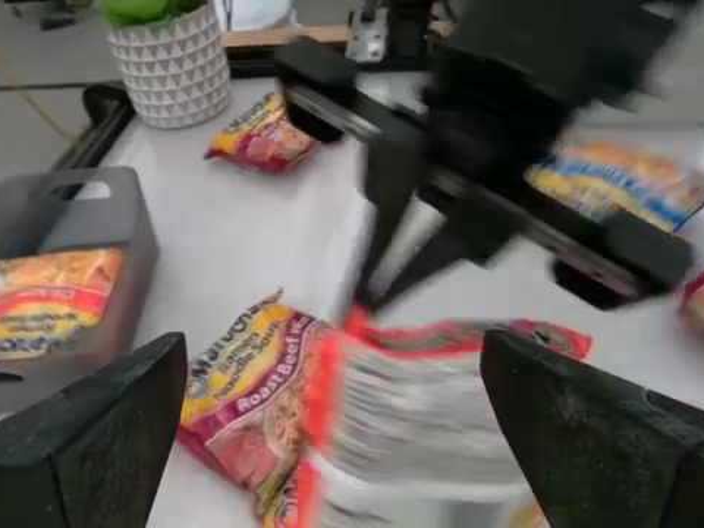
Q: Camera distance of the blue-and-yellow packet (cm)?
A: Around 41 cm
Q: Is the blue-and-yellow packet sitting left or right of the fingertips?
A: Right
